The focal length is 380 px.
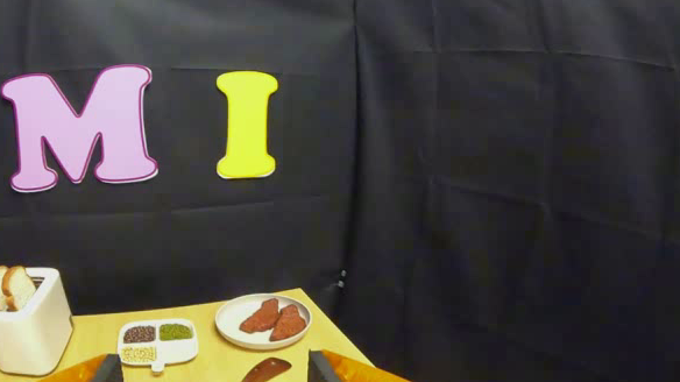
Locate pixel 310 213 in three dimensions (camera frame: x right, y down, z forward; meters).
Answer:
(-0.082, 0.071, 1.042)

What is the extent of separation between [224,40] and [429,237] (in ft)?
2.482

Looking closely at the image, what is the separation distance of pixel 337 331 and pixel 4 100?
928 mm

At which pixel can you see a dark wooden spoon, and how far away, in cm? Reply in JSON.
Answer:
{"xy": [264, 373], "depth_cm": 36.7}

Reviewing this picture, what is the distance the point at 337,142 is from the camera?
1060 mm

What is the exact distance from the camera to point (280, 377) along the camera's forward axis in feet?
1.818

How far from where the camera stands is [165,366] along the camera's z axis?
543mm

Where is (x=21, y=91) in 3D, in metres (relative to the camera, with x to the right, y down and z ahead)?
(-0.679, -0.265, 0.576)

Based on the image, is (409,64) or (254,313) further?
(409,64)

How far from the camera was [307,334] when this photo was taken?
0.689 meters

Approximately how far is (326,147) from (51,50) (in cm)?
76.9

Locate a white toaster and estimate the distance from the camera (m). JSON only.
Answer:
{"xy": [23, 331], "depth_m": 0.396}

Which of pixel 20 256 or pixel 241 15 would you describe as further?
pixel 241 15

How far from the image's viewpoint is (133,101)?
73.4 cm

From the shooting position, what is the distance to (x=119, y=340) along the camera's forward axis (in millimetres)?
578

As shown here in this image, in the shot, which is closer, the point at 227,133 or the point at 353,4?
the point at 227,133

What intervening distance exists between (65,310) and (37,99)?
53.9 cm

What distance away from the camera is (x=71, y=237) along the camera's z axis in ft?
2.284

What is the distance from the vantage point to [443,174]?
0.904 m
